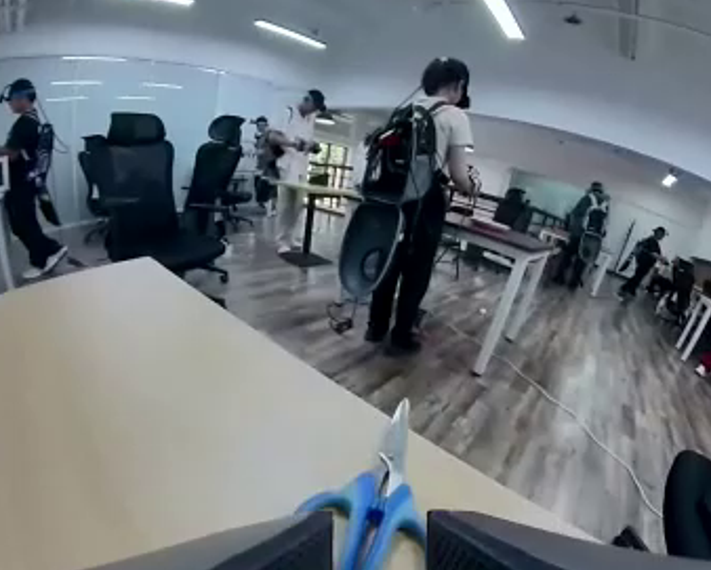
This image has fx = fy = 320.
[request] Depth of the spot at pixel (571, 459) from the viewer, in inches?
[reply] 43
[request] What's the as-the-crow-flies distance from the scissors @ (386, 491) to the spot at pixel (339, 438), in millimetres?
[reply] 49
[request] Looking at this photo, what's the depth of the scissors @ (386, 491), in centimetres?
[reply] 14
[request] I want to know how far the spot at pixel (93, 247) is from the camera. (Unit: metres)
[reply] 2.89
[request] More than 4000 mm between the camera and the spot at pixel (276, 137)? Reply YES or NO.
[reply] NO.
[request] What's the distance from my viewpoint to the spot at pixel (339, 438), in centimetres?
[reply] 18
